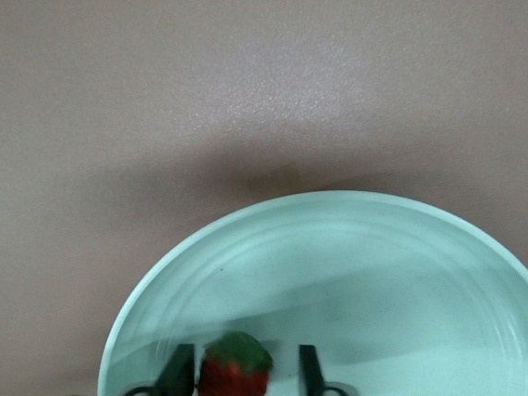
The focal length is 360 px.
The strawberry is located 0.026 m from the end effector's fingertips.
